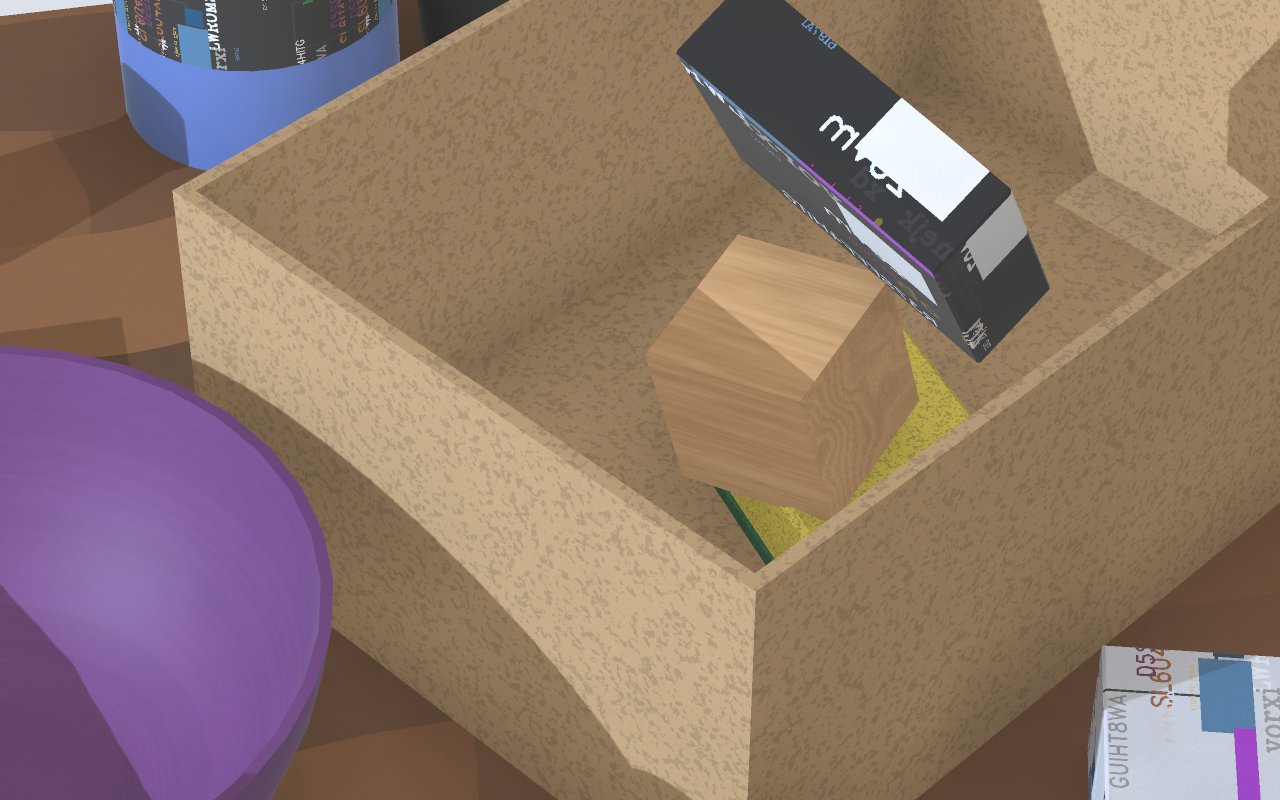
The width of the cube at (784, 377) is 6.6cm.
